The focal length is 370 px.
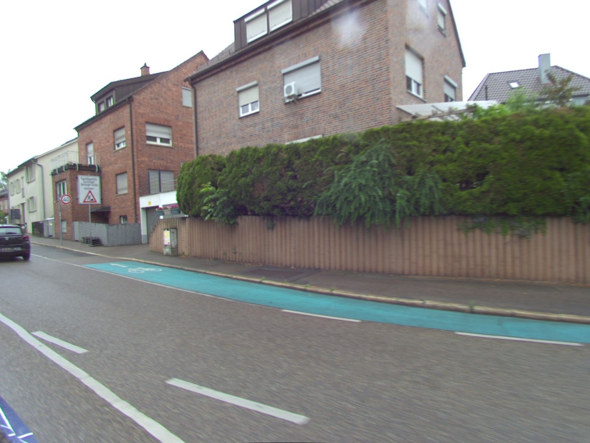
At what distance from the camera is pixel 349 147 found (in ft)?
33.2

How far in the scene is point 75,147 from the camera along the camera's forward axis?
33.9 m

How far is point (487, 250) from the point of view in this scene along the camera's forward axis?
9.43m

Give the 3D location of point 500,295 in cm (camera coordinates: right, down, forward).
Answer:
(443, 155, 802)

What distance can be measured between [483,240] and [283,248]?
5718mm

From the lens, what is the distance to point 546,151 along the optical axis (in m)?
8.58

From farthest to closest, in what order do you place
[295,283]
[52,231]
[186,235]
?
1. [52,231]
2. [186,235]
3. [295,283]

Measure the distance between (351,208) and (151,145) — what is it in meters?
17.4

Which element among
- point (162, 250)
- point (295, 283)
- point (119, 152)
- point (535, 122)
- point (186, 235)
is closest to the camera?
point (535, 122)

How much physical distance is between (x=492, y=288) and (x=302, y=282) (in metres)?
4.50

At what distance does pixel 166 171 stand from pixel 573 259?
2124 cm

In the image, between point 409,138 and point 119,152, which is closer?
point 409,138

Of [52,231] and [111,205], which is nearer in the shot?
[111,205]

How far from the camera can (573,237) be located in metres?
9.09

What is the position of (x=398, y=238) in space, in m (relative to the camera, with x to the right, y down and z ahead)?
(2.79, 0.45, 10.04)

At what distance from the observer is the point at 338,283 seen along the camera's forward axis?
30.9 ft

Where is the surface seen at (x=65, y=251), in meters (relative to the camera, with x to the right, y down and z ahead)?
(-12.83, 1.66, 20.28)

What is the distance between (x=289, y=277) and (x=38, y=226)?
2832 cm

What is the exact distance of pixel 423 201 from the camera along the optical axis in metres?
9.39

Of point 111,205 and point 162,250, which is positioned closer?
point 162,250

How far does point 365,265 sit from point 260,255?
3702mm

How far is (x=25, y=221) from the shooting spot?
3922 cm

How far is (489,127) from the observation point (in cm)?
903
